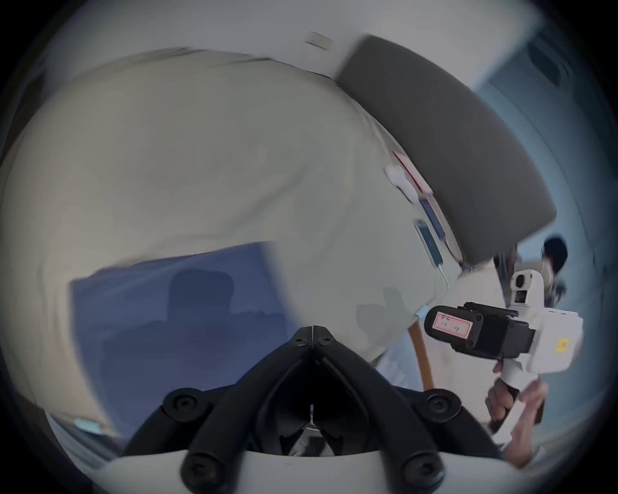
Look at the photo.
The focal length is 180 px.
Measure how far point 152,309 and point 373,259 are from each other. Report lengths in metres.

roughly 0.33 metres

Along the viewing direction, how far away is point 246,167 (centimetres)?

Somewhere near 26 centimetres.

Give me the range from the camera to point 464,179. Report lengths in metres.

About 0.60 metres.

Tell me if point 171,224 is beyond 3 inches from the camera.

Yes.

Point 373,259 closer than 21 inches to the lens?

Yes.

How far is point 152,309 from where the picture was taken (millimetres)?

It's about 131 millimetres away.

